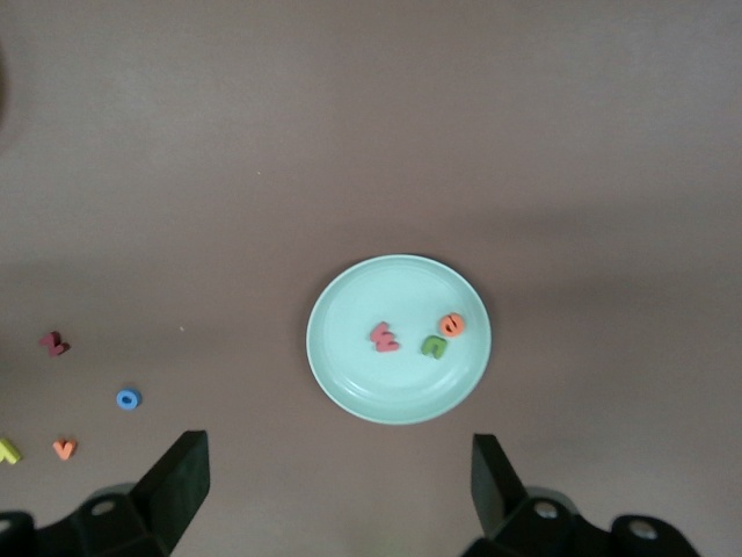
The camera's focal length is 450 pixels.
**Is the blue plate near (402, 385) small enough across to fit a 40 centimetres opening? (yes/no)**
yes

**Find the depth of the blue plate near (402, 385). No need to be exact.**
~52 centimetres

